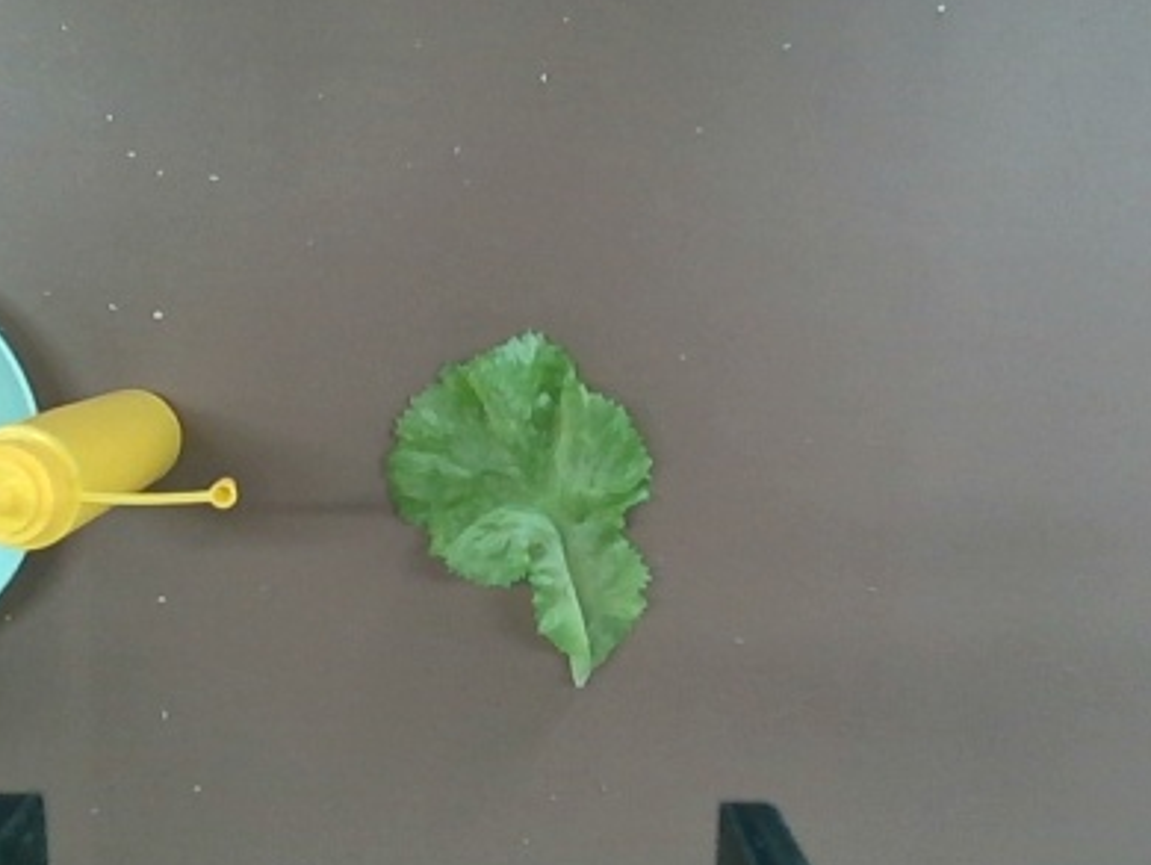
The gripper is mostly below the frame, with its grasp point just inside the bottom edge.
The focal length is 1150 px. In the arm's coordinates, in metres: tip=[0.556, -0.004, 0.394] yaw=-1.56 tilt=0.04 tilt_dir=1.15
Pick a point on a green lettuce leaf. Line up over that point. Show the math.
Green lettuce leaf: pixel (514, 464)
Spot straight below the gripper: (467, 457)
Gap right in the picture: about 0.023 m
Gap up in the picture: about -0.004 m
Picture right, in the arm's axes = (cos(yaw), sin(yaw)) = (cos(-1.56), sin(-1.56)) = (0.011, -1.000)
Picture up, in the arm's axes = (-sin(yaw), cos(yaw)) = (1.000, 0.011)
Move = gap right * picture right + gap up * picture up = 0.023 * (0.011, -1.000) + (-0.004) * (1.000, 0.011) = (-0.004, -0.023) m
Target = tip + move = (0.556, -0.004) + (-0.004, -0.023) = (0.552, -0.027) m
Distance to move = sqrt((-0.004)^2 + (-0.023)^2) = 0.023 m
Lined up already (within 0.02 m)? 0.023 >= 0.02, so no
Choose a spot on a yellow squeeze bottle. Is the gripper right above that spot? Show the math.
Yellow squeeze bottle: pixel (51, 473)
Spot straight below the gripper: (467, 457)
Gap right in the picture: about -0.147 m
Gap up in the picture: about 0.014 m
Picture right, in the arm's axes = (cos(yaw), sin(yaw)) = (cos(-1.56), sin(-1.56)) = (0.011, -1.000)
Picture up, in the arm's axes = (-sin(yaw), cos(yaw)) = (1.000, 0.011)
Move = gap right * picture right + gap up * picture up = -0.147 * (0.011, -1.000) + 0.014 * (1.000, 0.011) = (0.012, 0.147) m
Target = tip + move = (0.556, -0.004) + (0.012, 0.147) = (0.568, 0.143) m
Distance to move = sqrt(0.012^2 + 0.147^2) = 0.147 m
Lined up (within 0.02 m)? 0.147 >= 0.02, so no
